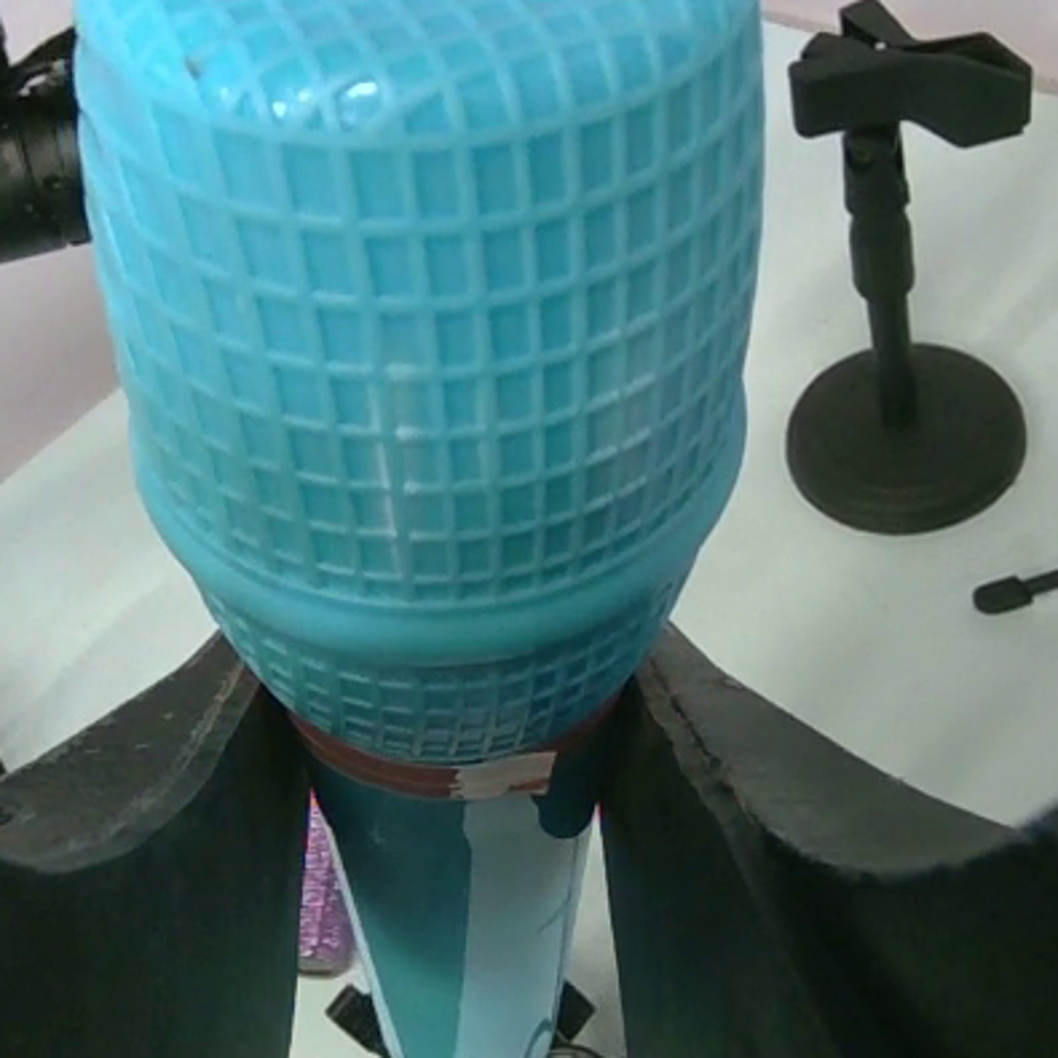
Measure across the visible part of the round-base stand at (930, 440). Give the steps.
Actual size ≈ 10.7 cm
Edges: (788, 440), (1024, 440)
Size in pixels = 1024 - 788 = 236 px
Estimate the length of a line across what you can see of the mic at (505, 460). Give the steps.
Actual size ≈ 4.1 cm
Edges: (135, 460), (740, 460)
Size in pixels = 740 - 135 = 605 px
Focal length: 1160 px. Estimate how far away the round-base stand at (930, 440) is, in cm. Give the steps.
Distance = focal length · actual size / size in pixels = 1160 · 10.7 / 236 = 52.6 cm
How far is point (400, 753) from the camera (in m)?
0.095
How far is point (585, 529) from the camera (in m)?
0.072
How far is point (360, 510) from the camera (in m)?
0.068
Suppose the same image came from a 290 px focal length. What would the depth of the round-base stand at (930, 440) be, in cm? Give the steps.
Distance = focal length · actual size / size in pixels = 290 · 10.7 / 236 = 13.1 cm
